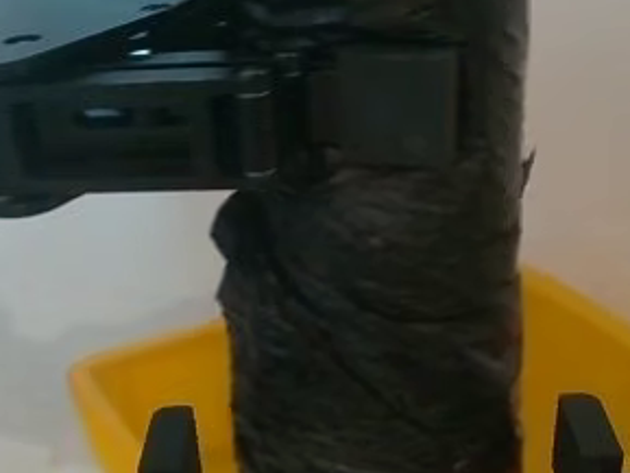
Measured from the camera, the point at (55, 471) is 41.7 cm away.
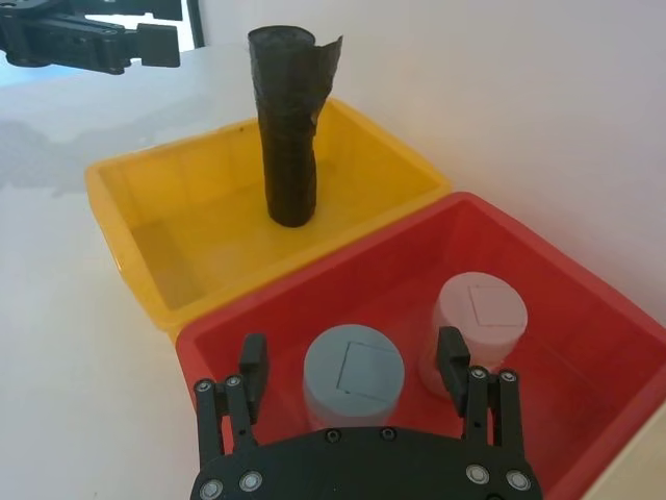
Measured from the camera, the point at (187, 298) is 32.2 cm away.
